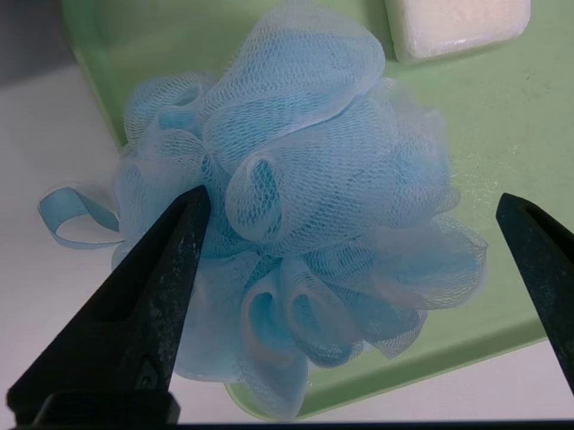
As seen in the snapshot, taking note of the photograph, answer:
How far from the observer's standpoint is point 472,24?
163 millimetres

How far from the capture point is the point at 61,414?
6.1 centimetres

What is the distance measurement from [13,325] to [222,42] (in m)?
0.20

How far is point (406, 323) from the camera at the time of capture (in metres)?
0.11

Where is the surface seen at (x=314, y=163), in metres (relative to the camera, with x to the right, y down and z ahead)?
(0.007, -0.013, 0.095)

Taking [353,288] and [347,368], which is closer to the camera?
[353,288]

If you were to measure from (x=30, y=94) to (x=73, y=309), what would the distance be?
11.8 cm

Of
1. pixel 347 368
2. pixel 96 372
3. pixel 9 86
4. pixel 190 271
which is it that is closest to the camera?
pixel 96 372

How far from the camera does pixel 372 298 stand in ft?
0.35

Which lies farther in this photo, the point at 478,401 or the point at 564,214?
the point at 478,401

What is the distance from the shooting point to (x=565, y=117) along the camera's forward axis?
19.7cm

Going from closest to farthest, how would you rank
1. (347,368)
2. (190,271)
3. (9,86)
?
1. (190,271)
2. (9,86)
3. (347,368)

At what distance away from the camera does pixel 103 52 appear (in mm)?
197

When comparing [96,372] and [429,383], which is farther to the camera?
[429,383]

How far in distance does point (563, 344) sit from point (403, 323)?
0.04 meters

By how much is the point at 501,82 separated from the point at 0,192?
10.69 inches

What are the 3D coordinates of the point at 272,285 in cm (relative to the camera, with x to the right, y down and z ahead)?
(-0.4, 2.0, 11.0)

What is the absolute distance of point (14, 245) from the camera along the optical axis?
0.22 m

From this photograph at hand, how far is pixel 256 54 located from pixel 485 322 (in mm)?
212

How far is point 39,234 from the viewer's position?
8.73 inches

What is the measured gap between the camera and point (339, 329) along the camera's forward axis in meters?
0.11

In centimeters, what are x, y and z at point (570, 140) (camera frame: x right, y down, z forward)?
(15.8, -4.2, 20.0)

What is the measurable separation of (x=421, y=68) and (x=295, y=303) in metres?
0.15
